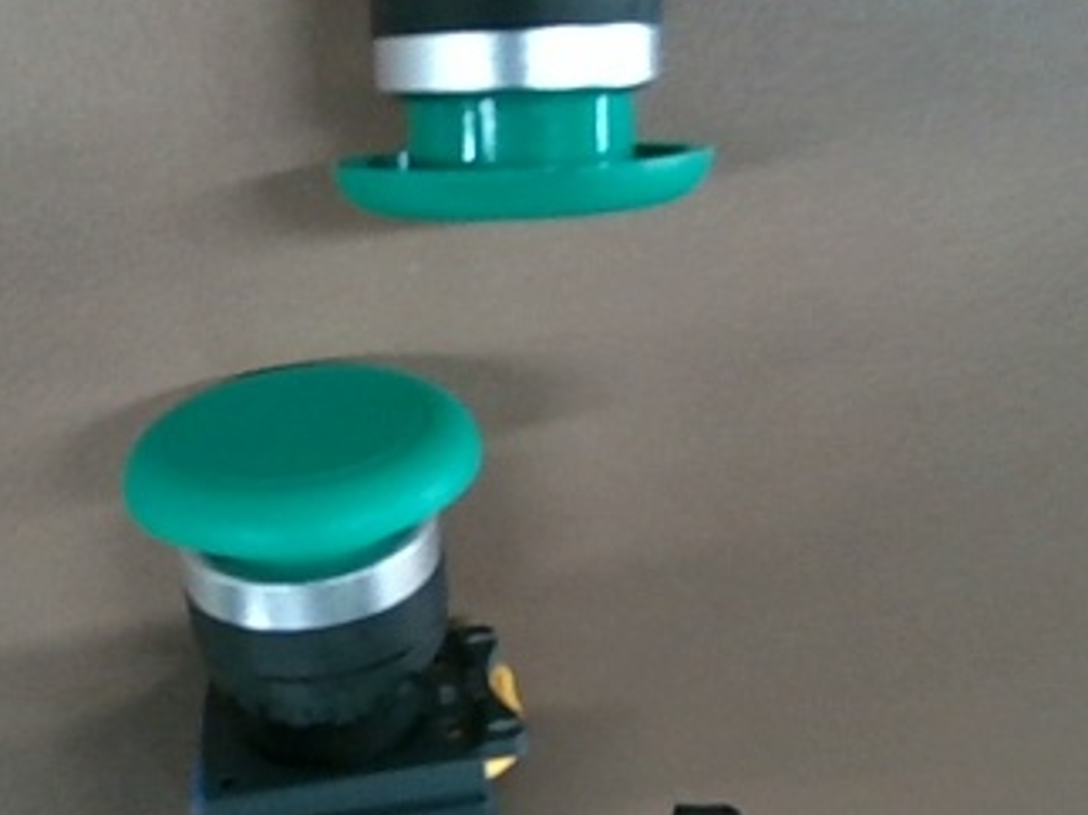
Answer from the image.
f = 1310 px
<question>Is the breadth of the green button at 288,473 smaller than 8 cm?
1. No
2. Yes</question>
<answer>2</answer>
